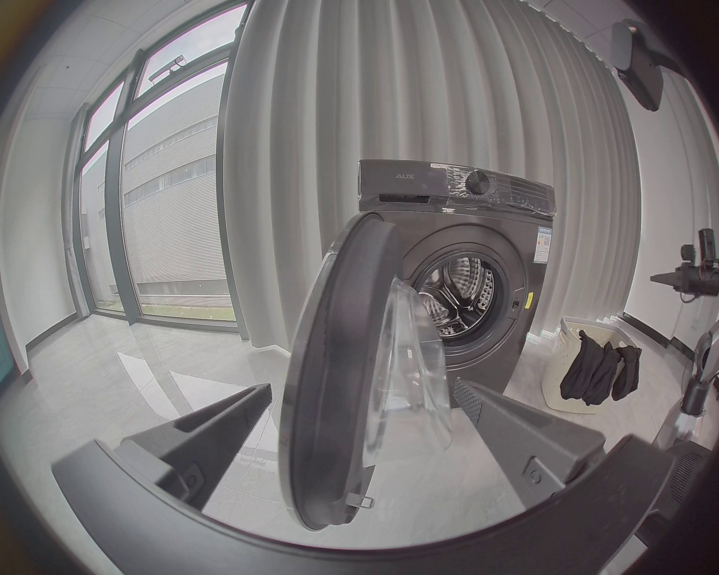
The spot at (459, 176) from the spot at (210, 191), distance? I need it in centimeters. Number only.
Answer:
135.6
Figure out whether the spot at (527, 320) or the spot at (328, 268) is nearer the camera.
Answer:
spot at (328, 268)
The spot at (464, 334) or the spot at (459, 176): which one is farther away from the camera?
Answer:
spot at (464, 334)
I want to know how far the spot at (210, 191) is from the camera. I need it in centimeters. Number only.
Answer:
96.8
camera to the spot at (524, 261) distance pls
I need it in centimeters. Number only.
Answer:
45.8
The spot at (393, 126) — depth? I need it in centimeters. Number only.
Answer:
72.5
